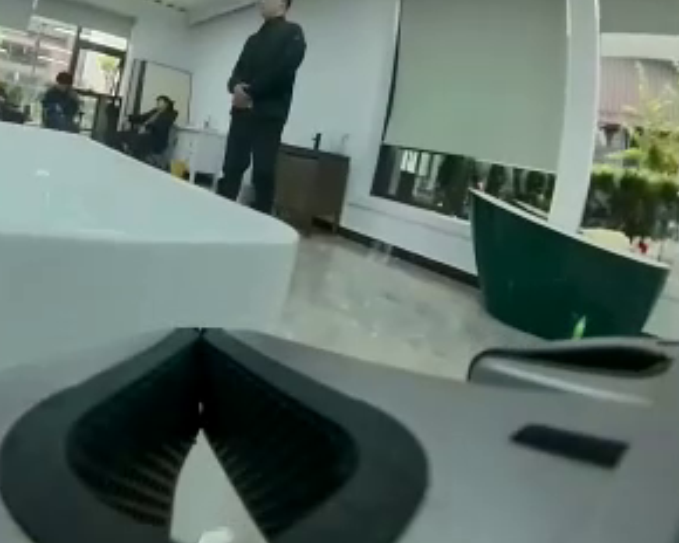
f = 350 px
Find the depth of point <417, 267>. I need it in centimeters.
314.3 cm
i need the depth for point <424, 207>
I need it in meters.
3.377 m
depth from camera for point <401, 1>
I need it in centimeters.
301.0 cm
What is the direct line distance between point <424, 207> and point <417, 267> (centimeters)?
60.0 cm
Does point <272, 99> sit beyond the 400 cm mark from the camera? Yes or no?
no
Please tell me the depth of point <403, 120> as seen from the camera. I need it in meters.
3.293 m
